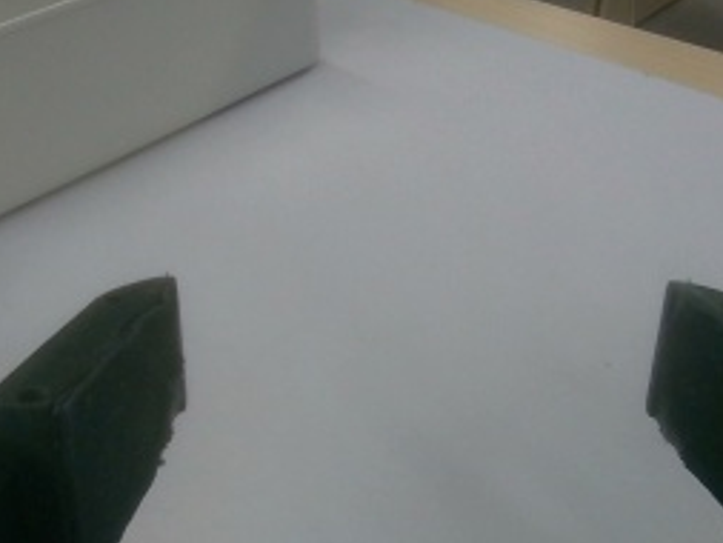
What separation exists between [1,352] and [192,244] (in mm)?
97

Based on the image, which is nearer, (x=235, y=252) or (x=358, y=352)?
(x=358, y=352)

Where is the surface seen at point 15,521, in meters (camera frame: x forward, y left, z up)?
(0.065, 0.037, -0.027)

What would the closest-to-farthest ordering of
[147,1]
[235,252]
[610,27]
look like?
[235,252] → [147,1] → [610,27]

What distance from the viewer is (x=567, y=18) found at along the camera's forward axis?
1.639ft

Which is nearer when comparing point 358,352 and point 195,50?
point 358,352

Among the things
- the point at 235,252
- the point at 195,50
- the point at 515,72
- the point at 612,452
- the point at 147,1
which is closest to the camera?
the point at 612,452

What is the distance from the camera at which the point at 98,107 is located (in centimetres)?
33.8

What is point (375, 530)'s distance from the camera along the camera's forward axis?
20.2 cm

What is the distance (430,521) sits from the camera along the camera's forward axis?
0.203m

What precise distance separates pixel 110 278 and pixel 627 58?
37.7 centimetres

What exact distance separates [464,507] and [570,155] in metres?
0.205

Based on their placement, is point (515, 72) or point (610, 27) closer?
point (515, 72)

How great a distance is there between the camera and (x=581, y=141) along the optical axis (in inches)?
13.46

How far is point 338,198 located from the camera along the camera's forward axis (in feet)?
1.058

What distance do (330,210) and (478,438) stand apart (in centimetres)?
14.4

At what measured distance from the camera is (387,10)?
0.485 metres

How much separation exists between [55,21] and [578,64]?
12.11 inches

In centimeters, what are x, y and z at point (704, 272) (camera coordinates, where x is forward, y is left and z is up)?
(26.7, -14.7, -0.1)

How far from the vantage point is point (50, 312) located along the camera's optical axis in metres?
0.285

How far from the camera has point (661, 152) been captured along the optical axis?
329mm

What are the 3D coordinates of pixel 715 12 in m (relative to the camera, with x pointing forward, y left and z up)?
(1.880, -1.078, 0.788)

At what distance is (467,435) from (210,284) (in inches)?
5.40
